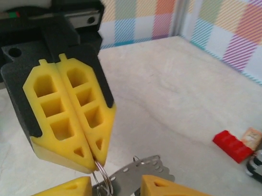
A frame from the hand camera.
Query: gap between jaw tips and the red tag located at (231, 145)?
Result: 352 millimeters.
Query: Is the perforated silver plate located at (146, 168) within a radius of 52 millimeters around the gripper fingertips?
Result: Yep.
